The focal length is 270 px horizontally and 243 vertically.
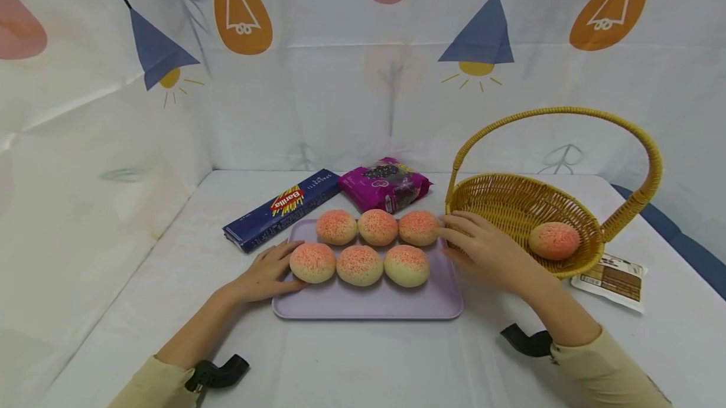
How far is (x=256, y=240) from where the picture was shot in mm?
511

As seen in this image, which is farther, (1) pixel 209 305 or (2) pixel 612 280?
(2) pixel 612 280

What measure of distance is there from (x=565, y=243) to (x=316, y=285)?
1.372 feet

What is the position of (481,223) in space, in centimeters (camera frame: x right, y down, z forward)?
(16.7, 3.1, 38.0)

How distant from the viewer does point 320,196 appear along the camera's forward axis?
1.954ft

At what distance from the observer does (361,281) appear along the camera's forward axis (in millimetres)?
425

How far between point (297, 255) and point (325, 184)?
23.0 centimetres

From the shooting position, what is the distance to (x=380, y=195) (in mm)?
537

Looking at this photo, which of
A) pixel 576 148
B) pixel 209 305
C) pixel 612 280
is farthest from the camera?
pixel 576 148

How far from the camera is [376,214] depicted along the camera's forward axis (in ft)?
1.588

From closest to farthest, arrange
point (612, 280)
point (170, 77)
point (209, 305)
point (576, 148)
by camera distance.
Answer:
point (209, 305)
point (612, 280)
point (170, 77)
point (576, 148)

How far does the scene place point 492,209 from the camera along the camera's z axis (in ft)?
1.922

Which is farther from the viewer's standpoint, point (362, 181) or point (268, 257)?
point (362, 181)

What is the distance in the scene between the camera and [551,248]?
1.471 ft

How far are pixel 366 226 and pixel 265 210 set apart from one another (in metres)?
0.217

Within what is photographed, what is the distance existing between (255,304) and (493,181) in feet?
1.714

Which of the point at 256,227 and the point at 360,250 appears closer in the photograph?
the point at 360,250

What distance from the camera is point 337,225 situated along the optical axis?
1.573 feet

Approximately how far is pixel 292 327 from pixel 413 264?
8.42 inches

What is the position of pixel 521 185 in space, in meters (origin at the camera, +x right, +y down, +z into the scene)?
(0.330, -0.043, 0.563)

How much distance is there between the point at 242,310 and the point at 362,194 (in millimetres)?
310

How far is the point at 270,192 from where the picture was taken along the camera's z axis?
646 mm

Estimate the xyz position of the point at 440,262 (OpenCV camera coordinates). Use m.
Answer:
(0.137, 0.117, 0.481)
